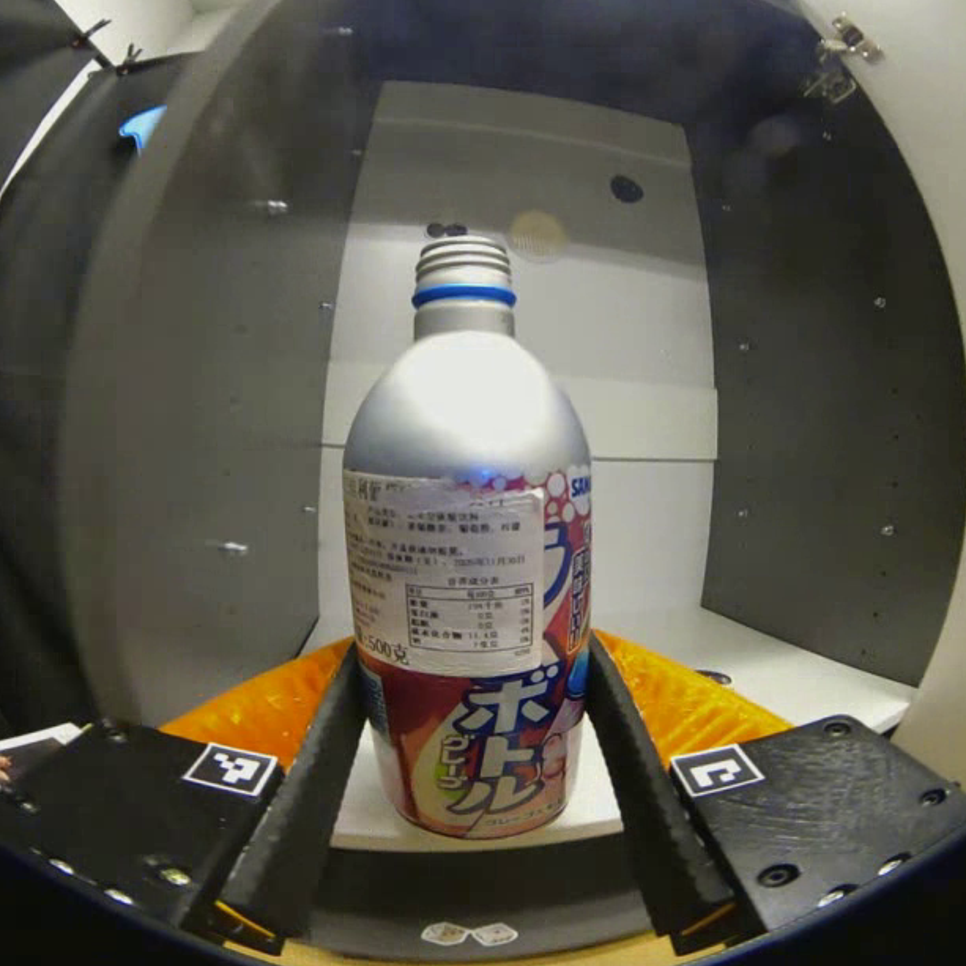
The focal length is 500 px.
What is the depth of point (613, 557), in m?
0.42
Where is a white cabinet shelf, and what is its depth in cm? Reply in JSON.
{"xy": [747, 672], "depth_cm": 25.8}
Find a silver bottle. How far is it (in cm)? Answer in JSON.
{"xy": [464, 555], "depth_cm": 9.0}
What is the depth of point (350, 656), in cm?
11.8
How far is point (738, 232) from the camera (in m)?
0.40
